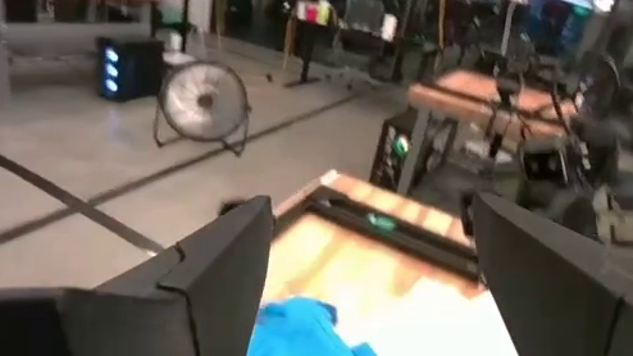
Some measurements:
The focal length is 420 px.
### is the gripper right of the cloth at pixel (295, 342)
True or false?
True

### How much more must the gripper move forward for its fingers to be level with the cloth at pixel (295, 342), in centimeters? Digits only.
19.5

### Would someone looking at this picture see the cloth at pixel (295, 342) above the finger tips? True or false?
False

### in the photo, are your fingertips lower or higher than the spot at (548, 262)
Higher

